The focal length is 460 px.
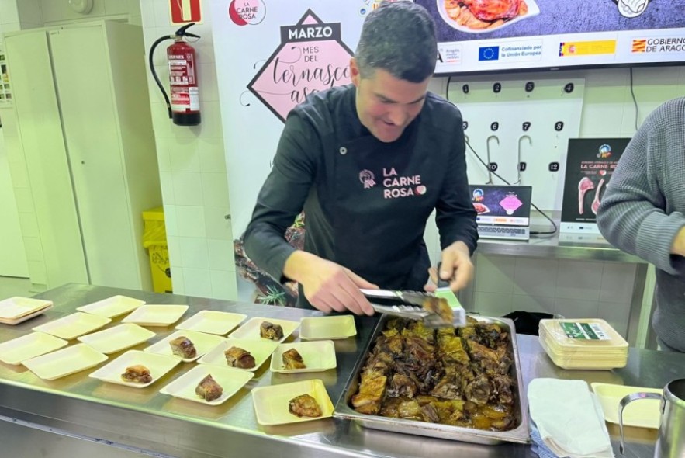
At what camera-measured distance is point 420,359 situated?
1250 millimetres

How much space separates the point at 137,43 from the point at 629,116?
154 inches

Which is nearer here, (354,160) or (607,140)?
(354,160)

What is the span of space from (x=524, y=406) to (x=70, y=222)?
4560 millimetres

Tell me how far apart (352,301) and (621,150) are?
7.06 feet

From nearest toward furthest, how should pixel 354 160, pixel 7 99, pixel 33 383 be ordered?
pixel 33 383, pixel 354 160, pixel 7 99

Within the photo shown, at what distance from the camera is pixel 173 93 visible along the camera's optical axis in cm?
329

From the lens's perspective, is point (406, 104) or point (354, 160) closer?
point (406, 104)

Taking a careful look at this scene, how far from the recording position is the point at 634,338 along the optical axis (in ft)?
9.08

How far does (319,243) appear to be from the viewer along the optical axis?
5.83 feet

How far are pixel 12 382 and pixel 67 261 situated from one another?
3.72m

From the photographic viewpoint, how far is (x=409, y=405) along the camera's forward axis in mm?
1081

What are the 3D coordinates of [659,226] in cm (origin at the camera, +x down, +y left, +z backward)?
(-1, -91, -131)

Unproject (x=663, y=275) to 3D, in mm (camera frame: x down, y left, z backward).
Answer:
(150, -1026, -1460)

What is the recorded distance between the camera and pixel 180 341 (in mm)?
1396

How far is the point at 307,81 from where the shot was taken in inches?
105

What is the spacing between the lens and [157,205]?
446 centimetres

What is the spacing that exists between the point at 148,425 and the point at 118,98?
3.58m

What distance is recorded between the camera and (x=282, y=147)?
156 centimetres

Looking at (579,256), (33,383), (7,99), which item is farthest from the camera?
(7,99)

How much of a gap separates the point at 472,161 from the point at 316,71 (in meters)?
1.18

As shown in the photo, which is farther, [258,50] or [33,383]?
[258,50]

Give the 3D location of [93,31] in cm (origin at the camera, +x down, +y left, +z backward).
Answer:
(-166, 210, -385)
